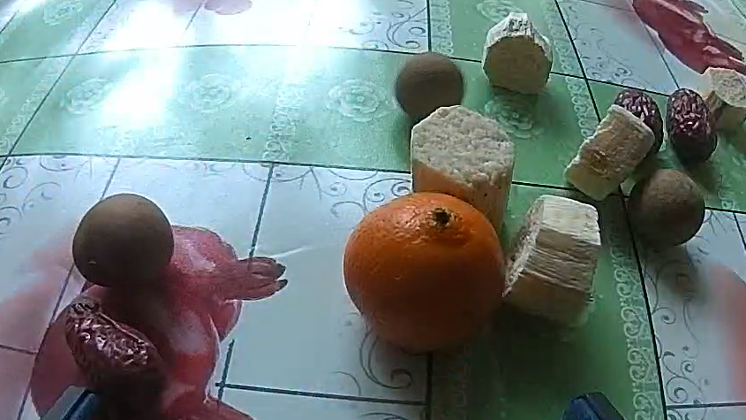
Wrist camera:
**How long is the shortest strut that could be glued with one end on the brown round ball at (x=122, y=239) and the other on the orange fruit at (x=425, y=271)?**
1.6 in

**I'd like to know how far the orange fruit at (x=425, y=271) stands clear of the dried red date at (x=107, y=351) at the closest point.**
1.7 in

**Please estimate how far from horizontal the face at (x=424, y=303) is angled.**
63°

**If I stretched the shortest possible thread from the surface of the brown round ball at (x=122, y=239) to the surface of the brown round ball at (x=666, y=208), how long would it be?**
4.8 in

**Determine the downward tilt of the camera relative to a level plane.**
51°

